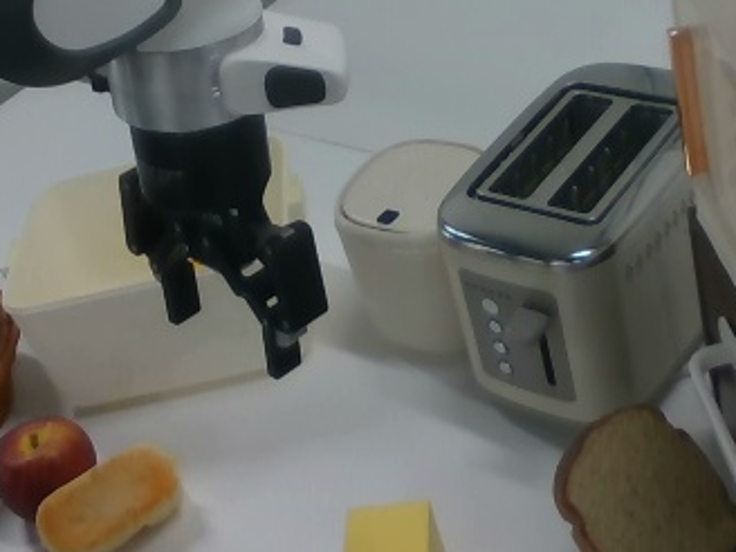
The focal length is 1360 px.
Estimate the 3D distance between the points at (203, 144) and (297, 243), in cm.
7.6
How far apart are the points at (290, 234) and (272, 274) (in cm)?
2.5
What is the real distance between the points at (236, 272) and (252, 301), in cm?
2.0
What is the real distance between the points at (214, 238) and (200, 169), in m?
0.05
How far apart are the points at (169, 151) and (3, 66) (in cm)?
12.9
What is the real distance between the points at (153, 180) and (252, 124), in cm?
6.2
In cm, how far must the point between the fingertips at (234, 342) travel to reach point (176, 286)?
5.1
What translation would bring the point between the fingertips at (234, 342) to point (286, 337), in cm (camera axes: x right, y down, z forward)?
3.5, -1.0, -5.3
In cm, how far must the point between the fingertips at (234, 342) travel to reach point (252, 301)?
6.8
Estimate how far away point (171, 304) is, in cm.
84.4
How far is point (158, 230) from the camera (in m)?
0.85
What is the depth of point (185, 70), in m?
0.69
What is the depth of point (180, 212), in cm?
74.4
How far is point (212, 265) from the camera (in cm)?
78.9
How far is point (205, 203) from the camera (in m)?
0.74
